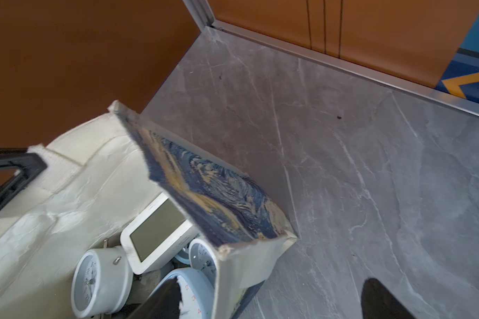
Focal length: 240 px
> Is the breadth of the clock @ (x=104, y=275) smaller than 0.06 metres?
Nope
